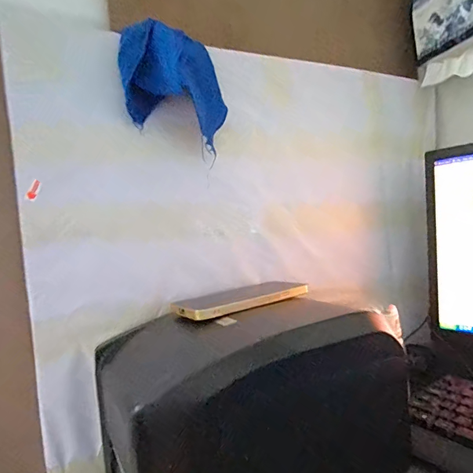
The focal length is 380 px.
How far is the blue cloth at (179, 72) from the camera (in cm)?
46.5
